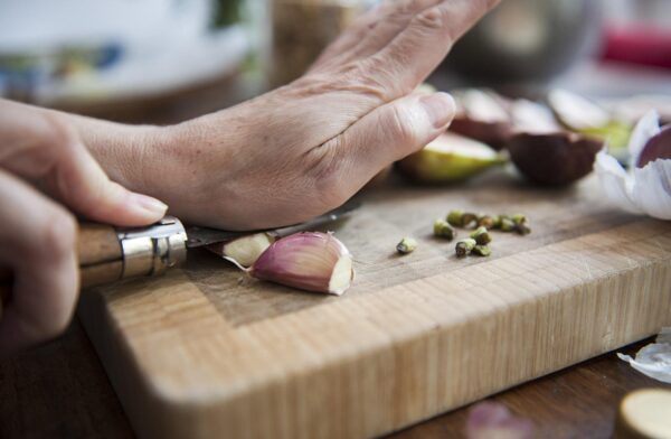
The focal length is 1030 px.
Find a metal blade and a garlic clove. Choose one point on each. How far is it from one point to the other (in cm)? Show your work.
Metal blade: at (227, 235), depth ≈ 40.9 cm
Garlic clove: at (306, 263), depth ≈ 38.0 cm
Gap in the image plane ≈ 3.4 cm
Depth gap = 40.9 - 38.0 = 2.9 cm
Straight-line distance = √(gap in the image plane² + depth gap²) = √(3.4² + 2.9²) = 4.5 cm
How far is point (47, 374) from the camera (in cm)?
38.5
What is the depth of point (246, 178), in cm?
40.6
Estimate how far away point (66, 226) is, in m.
0.327
